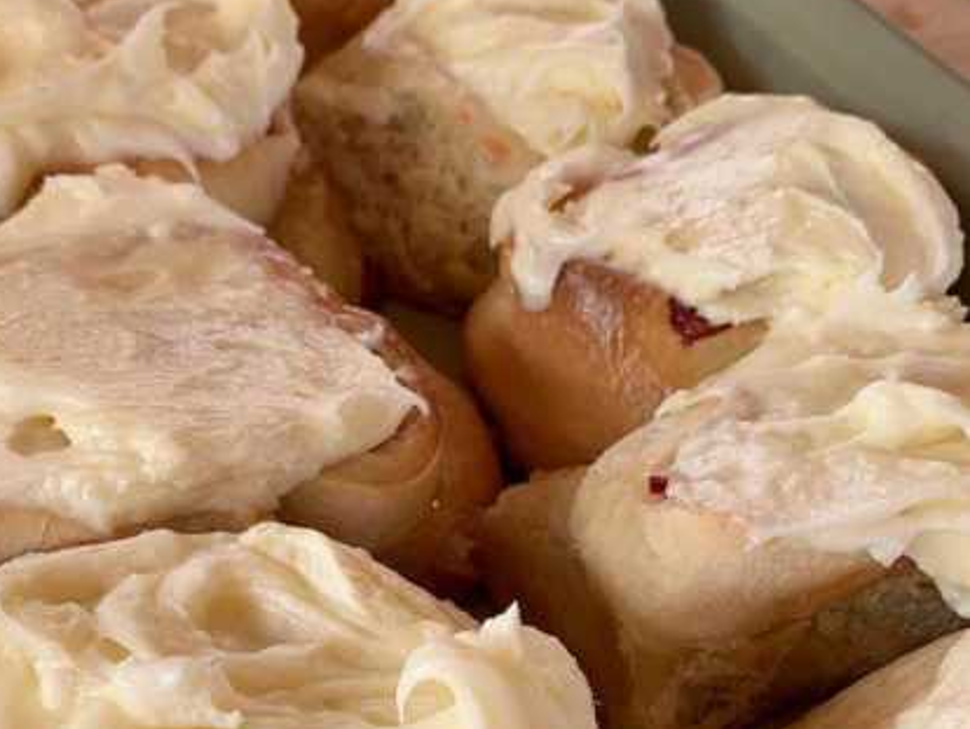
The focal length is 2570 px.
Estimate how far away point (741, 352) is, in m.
0.402
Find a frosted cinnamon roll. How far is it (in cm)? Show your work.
Position in the image: (692, 261)
Edges: (472, 364), (912, 158)
Span in pixels = √((912 − 472)² + (364 − 158)²) = 486 px
True span ≈ 7.8 cm
Depth = focal length × true span ÷ span in pixels = 2570 × 7.8 ÷ 486 = 41.2 cm
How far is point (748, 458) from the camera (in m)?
0.365
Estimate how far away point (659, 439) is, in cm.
37.8
